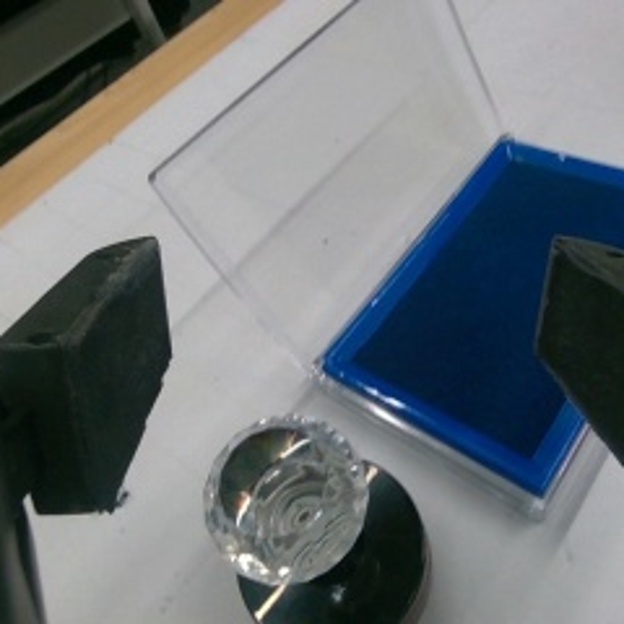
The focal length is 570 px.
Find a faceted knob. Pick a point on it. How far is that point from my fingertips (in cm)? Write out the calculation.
Where the fingertips would meet: at (350, 288), depth ≈ 10.8 cm
Faceted knob: at (284, 497), depth ≈ 11.3 cm
Forward = object depth - fingertip depth = 11.3 - 10.8 = 0.5 cm
Right of the fingertips ≈ -1.3 cm
Down from the fingertips ≈ 4.2 cm
Total distance = √(forward² + right² + down²) = √(0.5² + (-1.3)² + 4.2²) = 4.4 cm
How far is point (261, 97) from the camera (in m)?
0.18
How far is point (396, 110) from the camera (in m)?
0.23
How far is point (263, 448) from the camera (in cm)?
11.6
